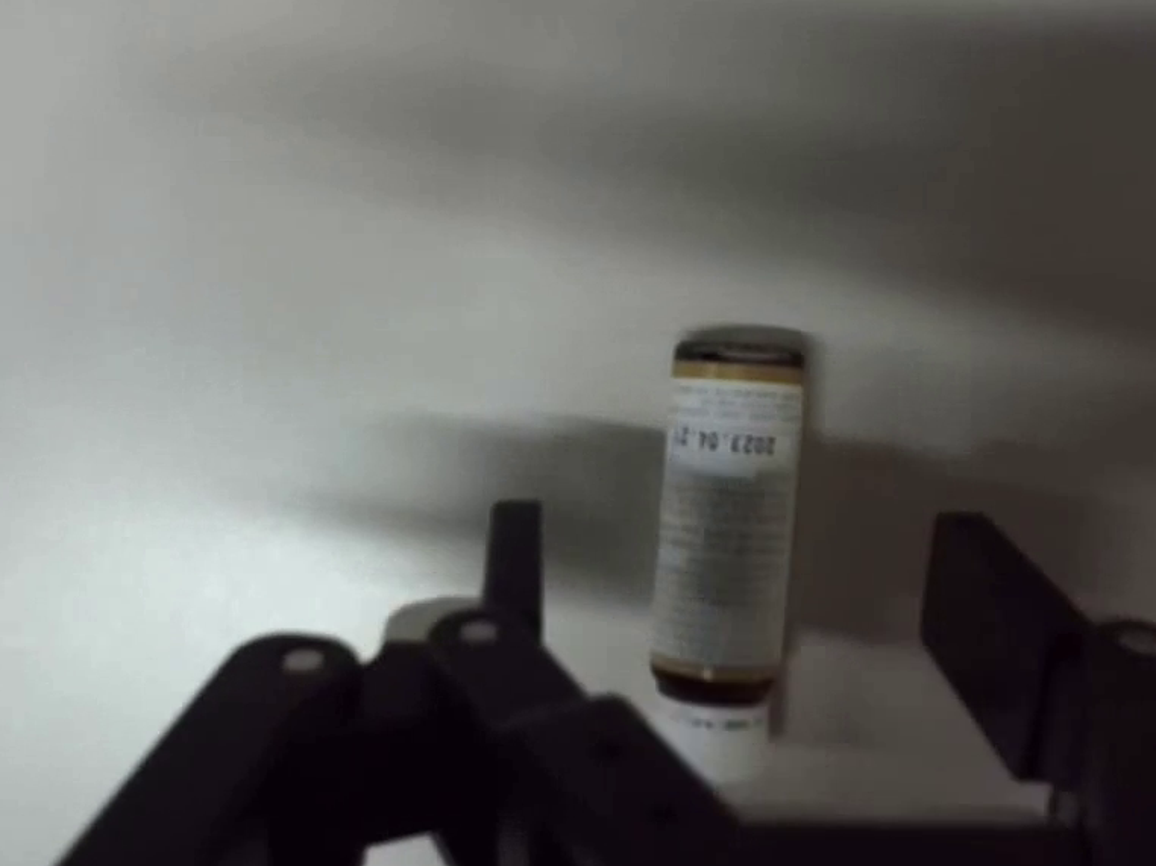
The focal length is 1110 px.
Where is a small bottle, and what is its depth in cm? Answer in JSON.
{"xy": [739, 366], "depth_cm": 19.9}
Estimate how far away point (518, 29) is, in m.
0.207
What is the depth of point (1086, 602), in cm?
21.5
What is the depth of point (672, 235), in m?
0.210
